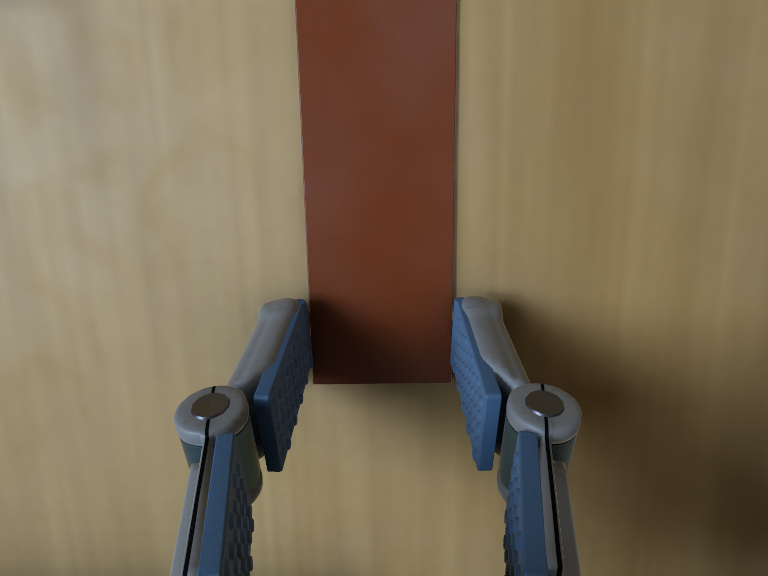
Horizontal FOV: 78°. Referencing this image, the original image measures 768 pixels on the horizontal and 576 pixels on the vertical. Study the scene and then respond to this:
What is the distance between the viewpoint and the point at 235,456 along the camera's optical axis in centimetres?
9.2

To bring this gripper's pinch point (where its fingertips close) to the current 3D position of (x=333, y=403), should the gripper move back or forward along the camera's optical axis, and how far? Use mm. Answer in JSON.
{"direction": "forward", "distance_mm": 22}

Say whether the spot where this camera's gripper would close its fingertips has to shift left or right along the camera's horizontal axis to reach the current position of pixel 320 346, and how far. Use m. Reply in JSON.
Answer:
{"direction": "left", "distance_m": 0.019}

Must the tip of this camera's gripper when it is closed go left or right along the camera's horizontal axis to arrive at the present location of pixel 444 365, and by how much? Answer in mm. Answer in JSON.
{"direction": "right", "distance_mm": 20}

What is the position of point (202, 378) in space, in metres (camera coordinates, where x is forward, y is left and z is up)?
(0.156, 0.060, -0.030)

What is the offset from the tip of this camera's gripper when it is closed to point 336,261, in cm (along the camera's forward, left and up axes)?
(1.0, 1.4, 2.8)

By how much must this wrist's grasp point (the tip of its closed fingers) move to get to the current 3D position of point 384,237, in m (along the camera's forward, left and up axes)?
(0.009, -0.001, 0.035)

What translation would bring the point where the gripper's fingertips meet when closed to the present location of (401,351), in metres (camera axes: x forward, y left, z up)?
(0.016, -0.007, 0.000)

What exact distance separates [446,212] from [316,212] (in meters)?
0.04

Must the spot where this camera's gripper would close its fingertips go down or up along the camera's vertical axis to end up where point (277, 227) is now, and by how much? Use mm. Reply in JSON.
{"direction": "up", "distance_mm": 39}

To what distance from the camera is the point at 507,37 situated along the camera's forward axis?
0.13 metres

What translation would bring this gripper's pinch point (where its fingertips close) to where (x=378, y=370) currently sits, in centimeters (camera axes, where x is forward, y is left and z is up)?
(1.7, 0.1, -0.7)

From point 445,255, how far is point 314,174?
46 mm

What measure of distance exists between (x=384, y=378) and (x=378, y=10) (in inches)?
4.27

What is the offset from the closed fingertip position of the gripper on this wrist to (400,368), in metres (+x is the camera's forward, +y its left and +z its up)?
(0.017, -0.006, -0.006)

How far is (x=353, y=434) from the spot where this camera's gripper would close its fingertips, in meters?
0.04

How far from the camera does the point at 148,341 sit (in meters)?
0.15

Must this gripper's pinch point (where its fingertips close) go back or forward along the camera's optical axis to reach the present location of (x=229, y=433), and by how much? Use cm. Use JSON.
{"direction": "back", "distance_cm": 4.1}

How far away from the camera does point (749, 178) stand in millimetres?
141

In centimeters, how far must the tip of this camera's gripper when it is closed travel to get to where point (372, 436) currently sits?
3.8
